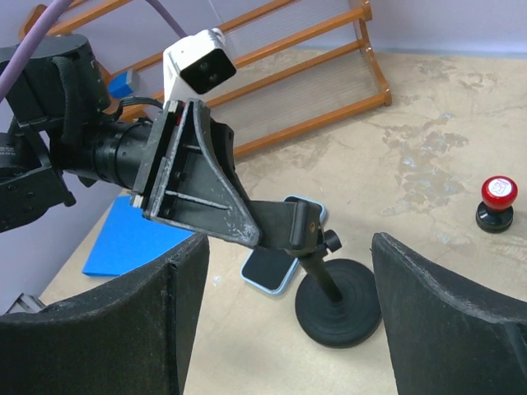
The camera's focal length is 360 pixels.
(1) Would the red-capped knob be in the half of this photo touching the neighbouring image if the neighbour went on the left?
Solution: no
(2) From the viewpoint of someone looking back toward the camera, is the red-capped knob on their left or right?
Solution: left
